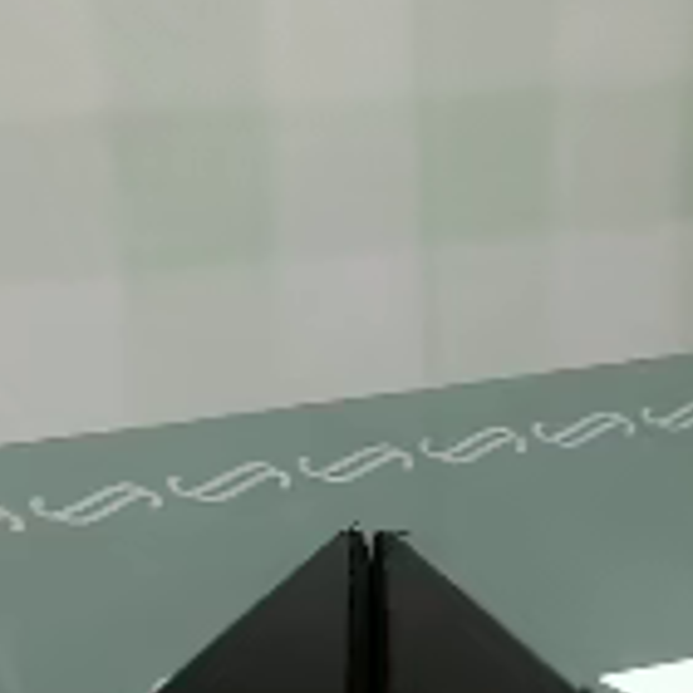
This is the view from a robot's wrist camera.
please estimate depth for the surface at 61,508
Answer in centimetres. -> 30.2
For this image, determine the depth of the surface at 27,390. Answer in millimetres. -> 293
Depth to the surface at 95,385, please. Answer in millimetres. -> 298
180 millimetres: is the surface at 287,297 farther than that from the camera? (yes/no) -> Yes
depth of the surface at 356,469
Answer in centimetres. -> 32.3
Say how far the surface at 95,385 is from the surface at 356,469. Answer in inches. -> 2.9
